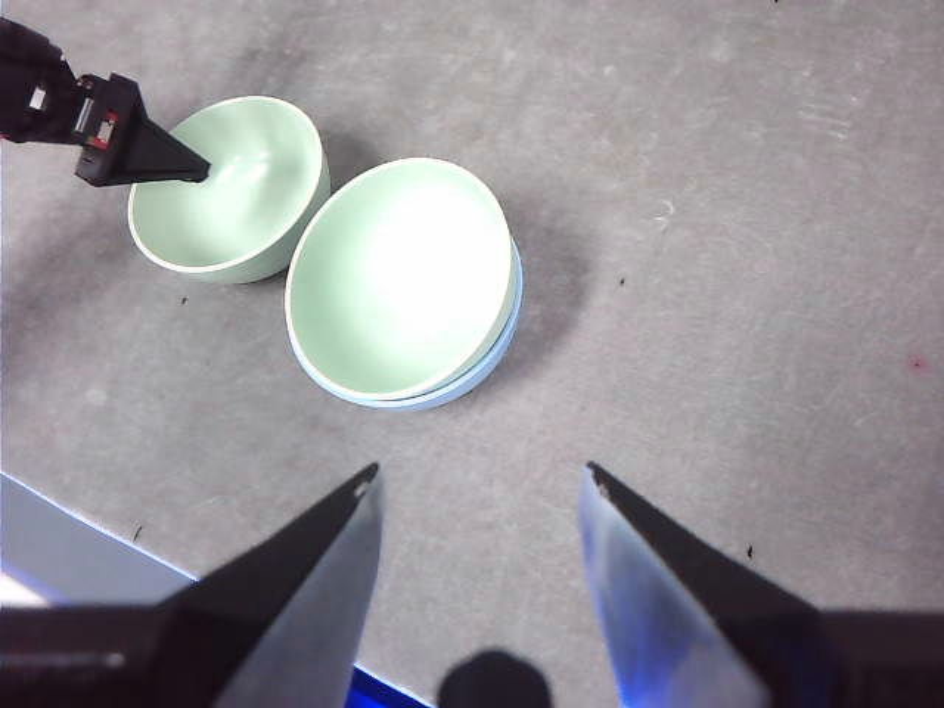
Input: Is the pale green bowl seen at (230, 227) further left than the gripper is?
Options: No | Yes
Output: Yes
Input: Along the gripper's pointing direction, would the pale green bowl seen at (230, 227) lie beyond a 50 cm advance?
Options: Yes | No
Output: No
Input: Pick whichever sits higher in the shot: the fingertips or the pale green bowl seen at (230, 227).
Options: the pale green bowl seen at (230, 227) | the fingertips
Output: the pale green bowl seen at (230, 227)
